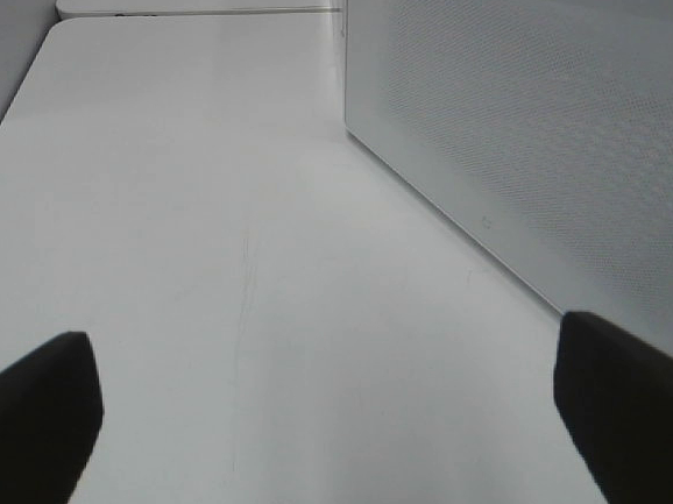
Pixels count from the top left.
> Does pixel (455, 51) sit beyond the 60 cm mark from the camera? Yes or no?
No.
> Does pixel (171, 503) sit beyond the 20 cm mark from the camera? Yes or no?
Yes.
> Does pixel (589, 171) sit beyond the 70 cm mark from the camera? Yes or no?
No.
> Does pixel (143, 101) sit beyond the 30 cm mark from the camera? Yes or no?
Yes.
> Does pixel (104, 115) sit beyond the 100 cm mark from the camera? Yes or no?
No.
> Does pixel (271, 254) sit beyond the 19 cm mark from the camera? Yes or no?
Yes.
